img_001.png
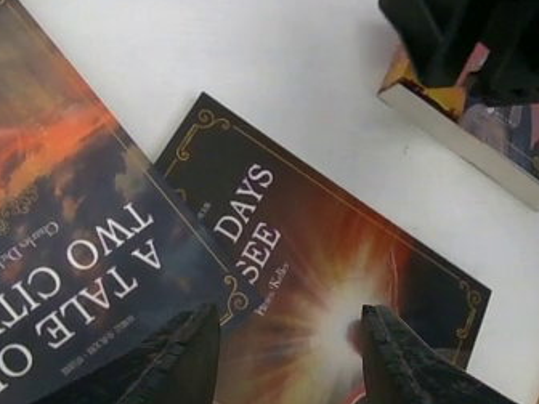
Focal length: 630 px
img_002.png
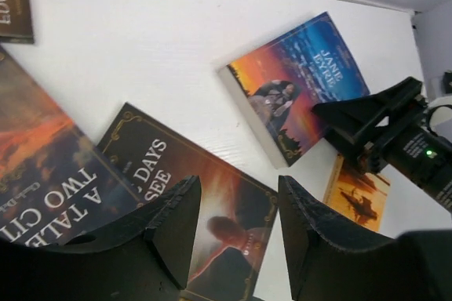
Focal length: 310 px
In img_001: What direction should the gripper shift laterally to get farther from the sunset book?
right
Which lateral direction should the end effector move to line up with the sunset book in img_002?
right
